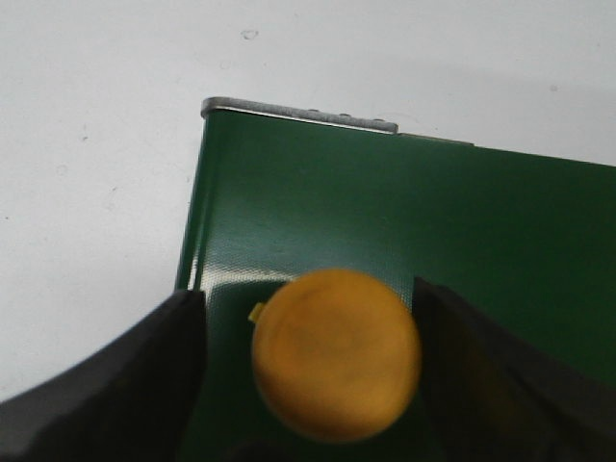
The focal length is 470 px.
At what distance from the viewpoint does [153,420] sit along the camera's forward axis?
90 mm

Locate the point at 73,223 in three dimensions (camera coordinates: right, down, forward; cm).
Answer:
(-12.2, 0.7, 24.7)

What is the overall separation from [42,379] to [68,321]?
0.097 ft

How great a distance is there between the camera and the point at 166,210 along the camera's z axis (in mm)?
252

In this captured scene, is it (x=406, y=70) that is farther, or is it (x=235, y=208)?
(x=406, y=70)

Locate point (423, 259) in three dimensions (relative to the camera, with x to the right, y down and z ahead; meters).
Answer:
(0.046, 0.020, 0.187)

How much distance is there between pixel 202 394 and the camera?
0.17 m

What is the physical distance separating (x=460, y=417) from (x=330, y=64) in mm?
220

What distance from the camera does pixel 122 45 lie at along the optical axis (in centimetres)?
26.8

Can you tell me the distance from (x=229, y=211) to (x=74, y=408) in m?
0.12

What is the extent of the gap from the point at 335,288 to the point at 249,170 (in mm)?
88

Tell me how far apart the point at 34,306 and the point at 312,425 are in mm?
189

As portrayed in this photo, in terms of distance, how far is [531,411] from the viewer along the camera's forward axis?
7.3 cm

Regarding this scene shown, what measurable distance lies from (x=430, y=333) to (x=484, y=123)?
0.639 feet

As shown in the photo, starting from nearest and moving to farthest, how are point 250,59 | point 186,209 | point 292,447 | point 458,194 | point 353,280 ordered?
point 353,280
point 292,447
point 458,194
point 186,209
point 250,59

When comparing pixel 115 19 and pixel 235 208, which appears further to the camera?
pixel 115 19

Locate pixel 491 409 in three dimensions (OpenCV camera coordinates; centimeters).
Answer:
(3.2, 3.6, 8.5)

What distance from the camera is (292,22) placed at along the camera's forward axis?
280 mm

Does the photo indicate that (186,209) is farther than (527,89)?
No

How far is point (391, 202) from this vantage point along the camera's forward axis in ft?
0.63

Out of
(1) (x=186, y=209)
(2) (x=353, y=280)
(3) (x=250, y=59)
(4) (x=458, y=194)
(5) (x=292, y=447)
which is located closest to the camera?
(2) (x=353, y=280)

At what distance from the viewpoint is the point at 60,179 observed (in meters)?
0.25

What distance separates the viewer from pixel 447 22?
0.941 ft
